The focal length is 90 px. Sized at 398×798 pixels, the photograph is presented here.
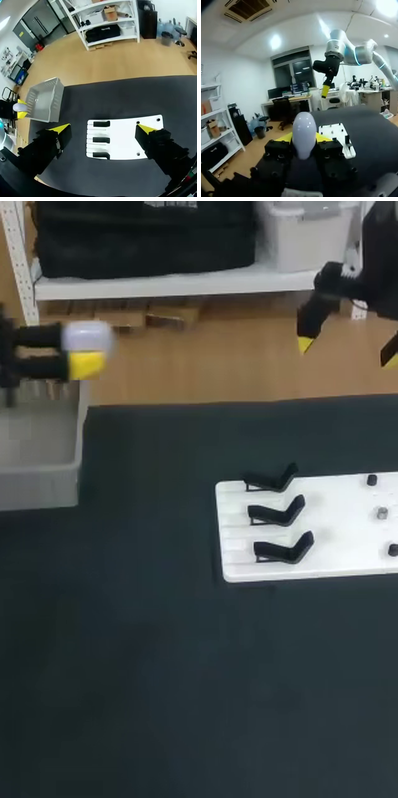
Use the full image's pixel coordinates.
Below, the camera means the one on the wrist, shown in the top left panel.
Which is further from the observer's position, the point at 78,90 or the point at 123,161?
the point at 78,90

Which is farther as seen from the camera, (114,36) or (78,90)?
(114,36)

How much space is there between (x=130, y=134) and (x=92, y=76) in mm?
1294

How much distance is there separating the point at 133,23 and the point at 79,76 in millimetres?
1530

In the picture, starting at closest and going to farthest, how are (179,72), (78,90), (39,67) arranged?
1. (78,90)
2. (179,72)
3. (39,67)

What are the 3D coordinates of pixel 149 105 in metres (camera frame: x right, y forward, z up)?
(0.197, 0.308, -0.027)

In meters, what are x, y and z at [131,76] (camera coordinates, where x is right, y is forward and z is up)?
(0.486, 1.229, 0.327)

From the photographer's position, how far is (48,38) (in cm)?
301.7

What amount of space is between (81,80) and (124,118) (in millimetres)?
1310

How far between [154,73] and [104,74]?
0.798 m

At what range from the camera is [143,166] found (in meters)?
0.224

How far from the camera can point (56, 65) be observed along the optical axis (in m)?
2.041

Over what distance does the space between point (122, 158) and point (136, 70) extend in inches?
50.31

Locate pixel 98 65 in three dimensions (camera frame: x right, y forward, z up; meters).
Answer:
(-0.003, 1.519, 0.589)

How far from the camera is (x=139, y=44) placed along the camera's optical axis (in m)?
1.429

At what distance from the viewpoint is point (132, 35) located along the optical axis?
1.365 meters

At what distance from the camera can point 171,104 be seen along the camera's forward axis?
271mm

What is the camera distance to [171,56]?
3.562 feet

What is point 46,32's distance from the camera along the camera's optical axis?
2698mm

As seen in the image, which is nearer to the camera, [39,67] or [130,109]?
[130,109]

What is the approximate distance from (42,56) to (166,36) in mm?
4129

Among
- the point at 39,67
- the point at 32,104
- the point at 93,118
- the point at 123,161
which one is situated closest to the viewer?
the point at 123,161

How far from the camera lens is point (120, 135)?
299 mm
